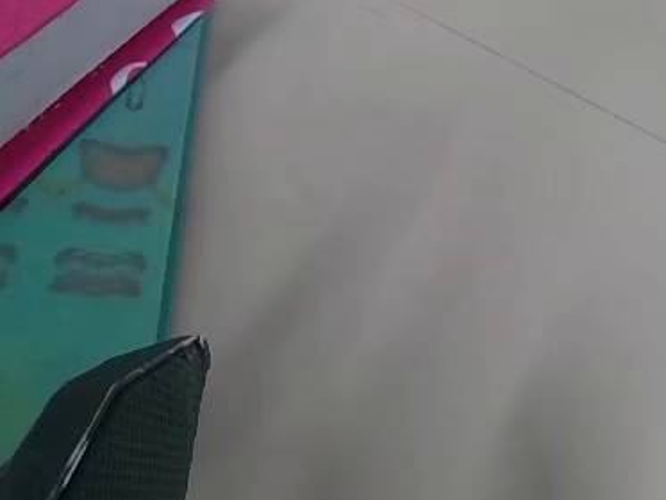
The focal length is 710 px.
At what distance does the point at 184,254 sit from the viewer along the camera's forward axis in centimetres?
15.6

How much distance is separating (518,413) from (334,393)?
40mm

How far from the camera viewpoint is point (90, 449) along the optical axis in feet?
0.222

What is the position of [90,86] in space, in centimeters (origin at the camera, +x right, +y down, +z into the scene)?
(-5.5, -3.7, 16.7)

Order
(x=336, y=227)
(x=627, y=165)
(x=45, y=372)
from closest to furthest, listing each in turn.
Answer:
(x=45, y=372)
(x=336, y=227)
(x=627, y=165)

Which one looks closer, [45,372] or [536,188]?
[45,372]

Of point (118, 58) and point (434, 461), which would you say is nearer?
point (434, 461)

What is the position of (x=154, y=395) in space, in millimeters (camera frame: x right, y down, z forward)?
(-21, 17, 83)

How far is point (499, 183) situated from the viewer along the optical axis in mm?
193

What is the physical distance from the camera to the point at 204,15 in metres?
0.197

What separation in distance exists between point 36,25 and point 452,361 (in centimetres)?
10.6

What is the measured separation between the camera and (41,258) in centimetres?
14.2

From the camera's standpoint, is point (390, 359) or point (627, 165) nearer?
point (390, 359)

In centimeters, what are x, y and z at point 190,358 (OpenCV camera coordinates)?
(-1.9, 1.5, 9.5)

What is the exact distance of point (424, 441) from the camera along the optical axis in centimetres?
14.1

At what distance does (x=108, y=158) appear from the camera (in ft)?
0.527

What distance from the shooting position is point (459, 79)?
217 millimetres

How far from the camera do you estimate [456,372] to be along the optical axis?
15.3 centimetres

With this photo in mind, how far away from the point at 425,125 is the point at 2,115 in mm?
107

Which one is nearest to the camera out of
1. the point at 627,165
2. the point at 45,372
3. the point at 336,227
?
the point at 45,372

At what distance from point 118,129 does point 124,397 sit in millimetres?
104

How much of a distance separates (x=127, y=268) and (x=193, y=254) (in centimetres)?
1.7
